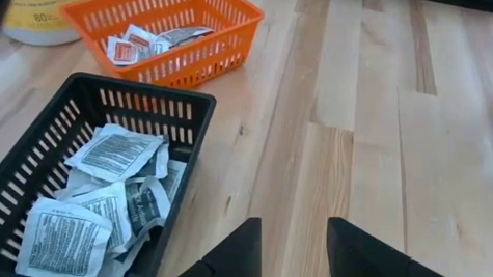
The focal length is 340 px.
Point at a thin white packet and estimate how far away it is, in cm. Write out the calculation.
Pixel: (66, 231)
Opposite edges: (24, 234), (104, 252)
Size in the image = sqrt((104 - 24)**2 + (252 - 234)**2) = 82 px
Real size ~ 5.2 cm
Depth = focal length * real size / size in the image = 340 * 5.2 / 82 = 21.6 cm
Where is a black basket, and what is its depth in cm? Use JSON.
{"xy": [96, 101], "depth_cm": 27.0}
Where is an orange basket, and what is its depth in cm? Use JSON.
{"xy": [161, 8], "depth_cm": 36.2}
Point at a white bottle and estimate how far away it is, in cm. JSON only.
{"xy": [36, 26], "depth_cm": 33.7}
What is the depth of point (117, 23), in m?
0.341
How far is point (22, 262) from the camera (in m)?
0.208
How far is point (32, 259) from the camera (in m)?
0.209
